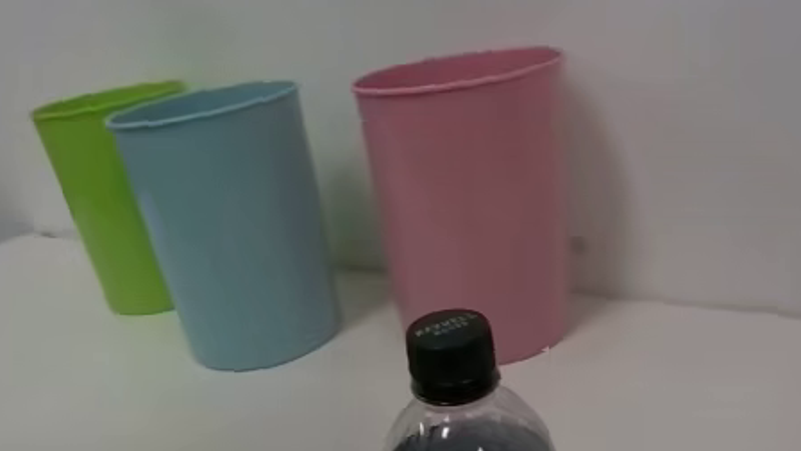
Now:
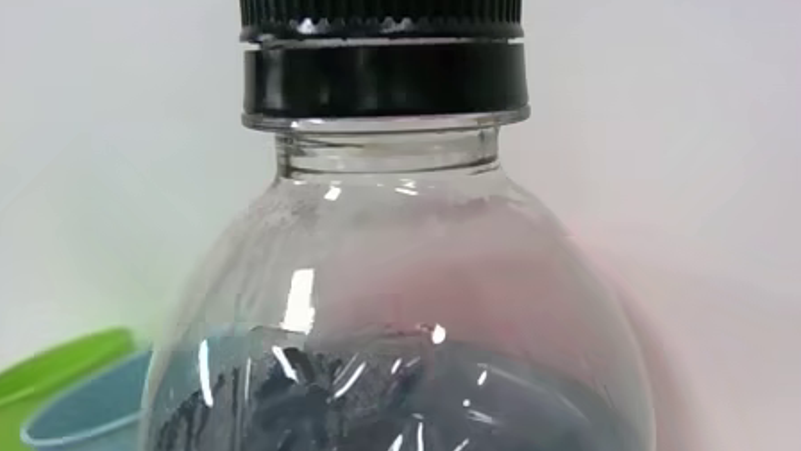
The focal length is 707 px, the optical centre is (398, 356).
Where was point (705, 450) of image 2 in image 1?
[636, 245]
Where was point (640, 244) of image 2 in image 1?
[621, 60]
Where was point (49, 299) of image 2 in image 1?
[112, 46]
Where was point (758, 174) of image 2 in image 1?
[721, 13]
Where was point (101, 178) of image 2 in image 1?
out of view
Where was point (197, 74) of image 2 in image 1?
out of view
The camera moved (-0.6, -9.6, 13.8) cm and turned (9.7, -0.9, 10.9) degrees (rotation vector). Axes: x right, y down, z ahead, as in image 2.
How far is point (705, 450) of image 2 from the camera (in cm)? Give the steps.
Match in image 1: (636, 245)
Lens distortion: small
Without the rotation = (636, 245) rotated by (-9.7, 0.9, -10.9) degrees = (630, 321)
Shift in y = 321 - 450 = -129 px
Pixels from centre = 321 - 356 = -35 px
Depth = (focal length * move down - pixels from centre * move ahead) / shift = (707 * (-9.6) - (-35) * 13.8) / (-129) = (-6787.2 - (-483)) / (-129) = -6304.2 / (-129) = 48.9 cm
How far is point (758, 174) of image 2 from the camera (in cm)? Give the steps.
Match in image 1: (721, 13)
Lens distortion: small
Without the rotation = (721, 13) rotated by (-9.7, 0.9, -10.9) degrees = (656, 98)
Shift in x = 656 - 758 = -102 px
Pixels from centre = 656 - 398 = 258 px
Depth = (focal length * move right - pixels from centre * move ahead) / shift = (707 * (-0.6) - 258 * 13.8) / (-102) = (-424.2 - 3560.4) / (-102) = -3984.6 / (-102) = 39.1 cm
